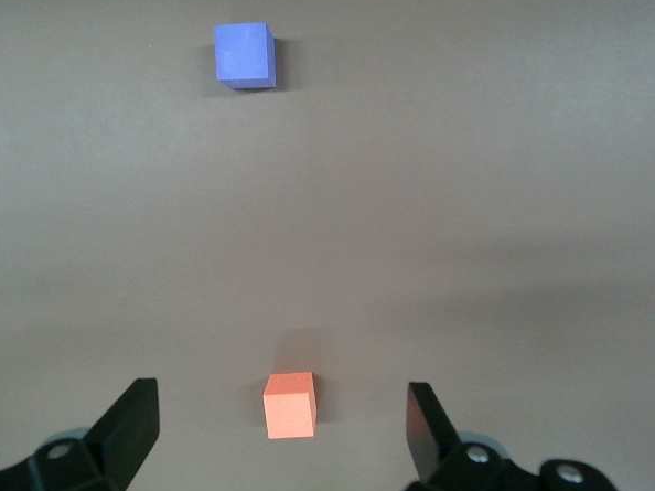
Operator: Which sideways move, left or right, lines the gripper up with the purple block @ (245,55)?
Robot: Left
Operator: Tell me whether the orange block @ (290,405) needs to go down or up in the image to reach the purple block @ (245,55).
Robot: Up
